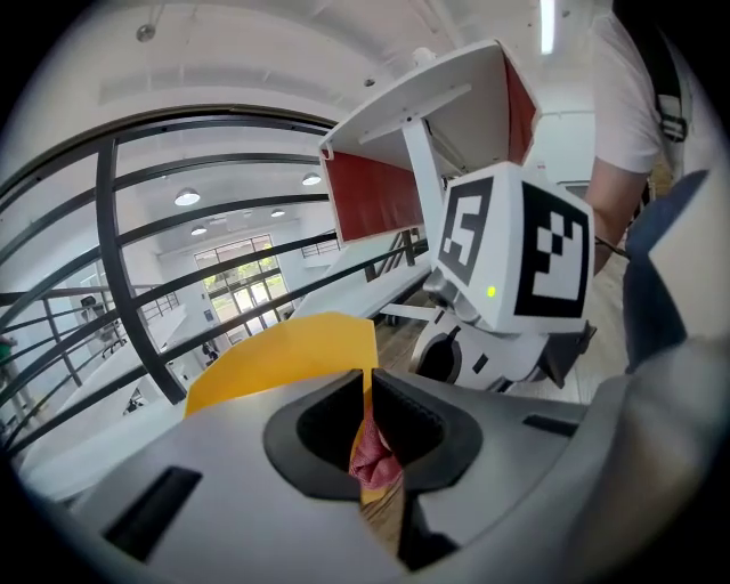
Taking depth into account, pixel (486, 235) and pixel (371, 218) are 70.3cm apart.
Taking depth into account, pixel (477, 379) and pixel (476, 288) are 5.7cm apart.
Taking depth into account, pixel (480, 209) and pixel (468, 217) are 1.2cm apart.
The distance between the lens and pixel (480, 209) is 6.4cm.
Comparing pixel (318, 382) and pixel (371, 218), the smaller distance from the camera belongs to pixel (318, 382).
